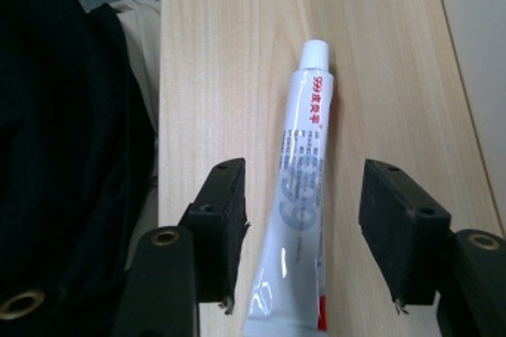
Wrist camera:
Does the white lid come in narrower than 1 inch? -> yes
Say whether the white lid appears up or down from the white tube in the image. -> up
